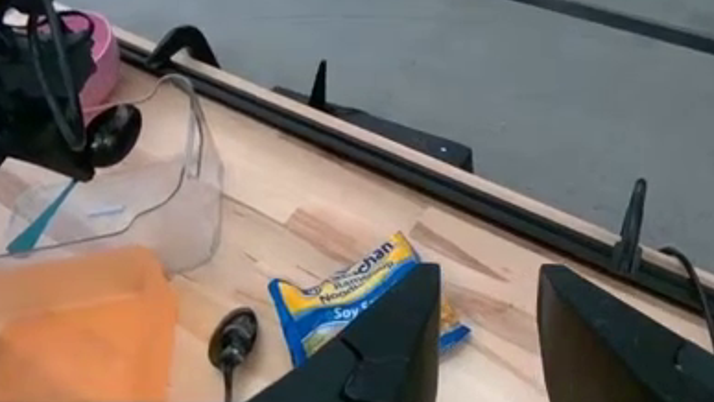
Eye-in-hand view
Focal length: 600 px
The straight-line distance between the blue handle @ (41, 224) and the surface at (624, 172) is 1.44 meters.
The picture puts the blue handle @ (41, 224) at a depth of 0.67 meters.
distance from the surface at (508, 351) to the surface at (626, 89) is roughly 1.57 meters
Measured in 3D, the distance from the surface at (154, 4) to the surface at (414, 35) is 1.15 meters.
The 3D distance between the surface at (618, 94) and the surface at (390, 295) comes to 1.92 meters.
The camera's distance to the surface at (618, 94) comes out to 1.79 meters.
